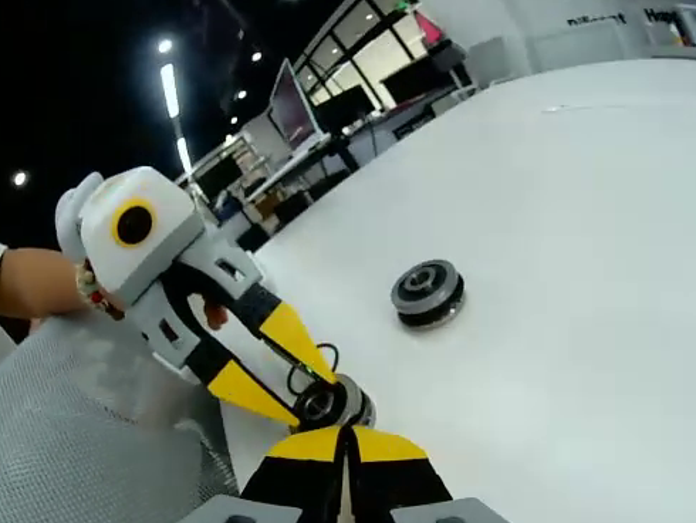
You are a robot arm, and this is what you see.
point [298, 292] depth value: 32 centimetres
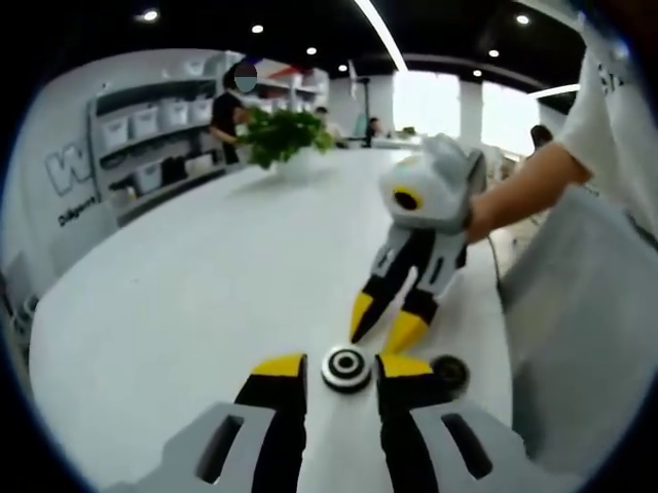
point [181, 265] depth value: 33 centimetres
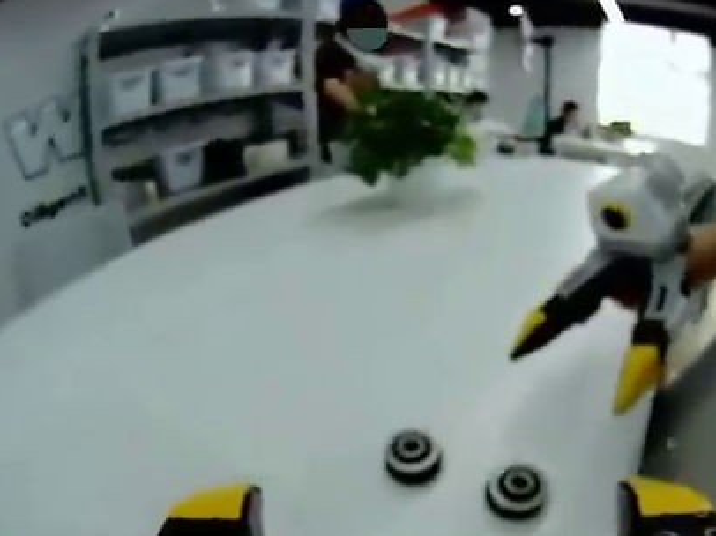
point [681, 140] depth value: 326 centimetres
